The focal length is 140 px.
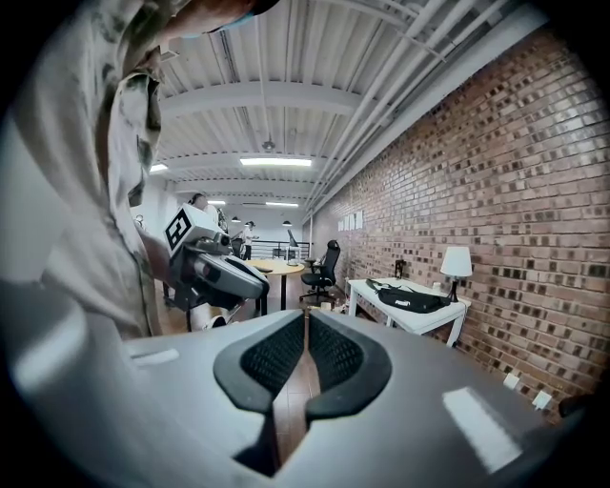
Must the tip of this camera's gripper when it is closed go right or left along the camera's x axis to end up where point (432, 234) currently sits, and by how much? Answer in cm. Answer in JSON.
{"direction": "right", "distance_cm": 106.1}

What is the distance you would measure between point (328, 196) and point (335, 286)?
2575mm

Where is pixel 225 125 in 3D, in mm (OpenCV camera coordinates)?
(-1388, -1963, 1860)

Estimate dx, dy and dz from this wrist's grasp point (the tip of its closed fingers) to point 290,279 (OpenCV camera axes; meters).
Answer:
(-0.443, 0.996, 3.653)

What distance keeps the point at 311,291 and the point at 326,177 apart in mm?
2525

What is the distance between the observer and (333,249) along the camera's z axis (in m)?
2.526

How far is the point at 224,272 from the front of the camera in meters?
0.169

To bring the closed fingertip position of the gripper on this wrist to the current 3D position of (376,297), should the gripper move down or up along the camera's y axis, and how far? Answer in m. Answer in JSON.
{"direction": "down", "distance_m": 0.336}

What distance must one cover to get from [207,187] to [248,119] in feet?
10.855

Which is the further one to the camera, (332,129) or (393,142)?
(332,129)

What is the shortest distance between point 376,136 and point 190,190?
5547mm

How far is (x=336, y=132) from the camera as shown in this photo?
211.7 centimetres

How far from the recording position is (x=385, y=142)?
1543 mm

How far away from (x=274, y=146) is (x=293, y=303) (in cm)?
251.3

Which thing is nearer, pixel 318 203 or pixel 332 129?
pixel 332 129

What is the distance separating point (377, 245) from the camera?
1.791 m

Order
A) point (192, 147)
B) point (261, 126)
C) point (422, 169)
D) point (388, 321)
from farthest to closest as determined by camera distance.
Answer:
1. point (192, 147)
2. point (261, 126)
3. point (388, 321)
4. point (422, 169)

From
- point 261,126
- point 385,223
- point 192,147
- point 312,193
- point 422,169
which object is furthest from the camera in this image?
point 312,193

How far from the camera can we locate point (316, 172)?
3776mm

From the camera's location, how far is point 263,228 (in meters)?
5.111

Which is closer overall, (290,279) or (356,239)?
(356,239)

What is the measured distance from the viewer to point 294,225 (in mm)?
5323

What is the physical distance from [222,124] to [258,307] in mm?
3085

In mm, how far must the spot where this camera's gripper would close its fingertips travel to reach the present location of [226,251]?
191

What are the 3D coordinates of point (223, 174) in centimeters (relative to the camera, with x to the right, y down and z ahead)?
(-259.9, -204.9, 388.5)

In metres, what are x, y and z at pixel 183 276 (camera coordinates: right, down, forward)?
(-0.175, 0.052, 0.164)

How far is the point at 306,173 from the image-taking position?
3.897 meters
